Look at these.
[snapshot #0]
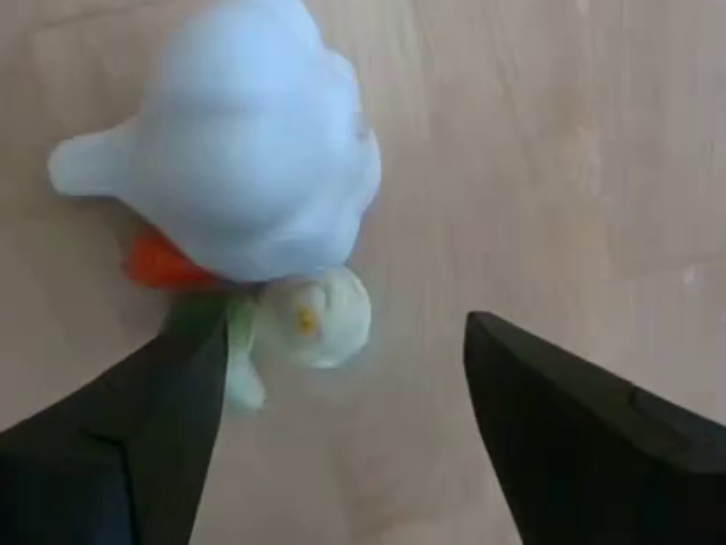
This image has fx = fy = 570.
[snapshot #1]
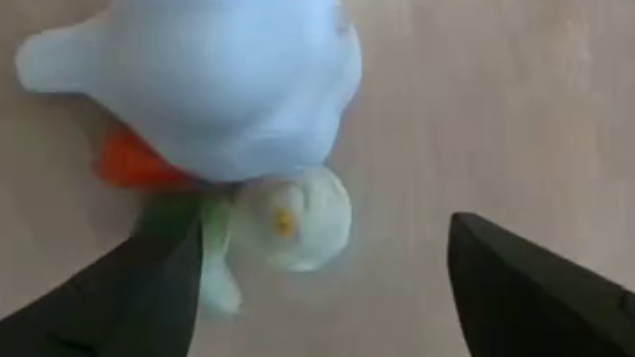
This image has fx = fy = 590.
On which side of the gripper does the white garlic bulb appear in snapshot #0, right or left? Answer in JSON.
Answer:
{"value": "left"}
